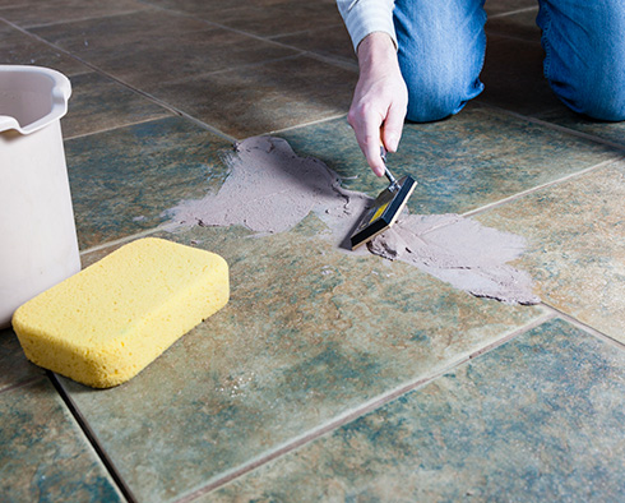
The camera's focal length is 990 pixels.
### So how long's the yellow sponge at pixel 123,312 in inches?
7.5 inches

